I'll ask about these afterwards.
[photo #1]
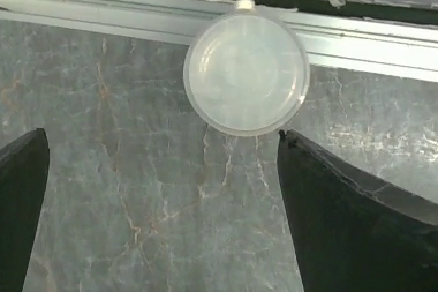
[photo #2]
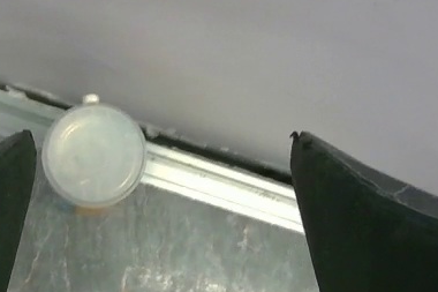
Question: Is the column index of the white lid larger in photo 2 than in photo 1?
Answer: no

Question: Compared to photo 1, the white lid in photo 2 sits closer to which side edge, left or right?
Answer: left

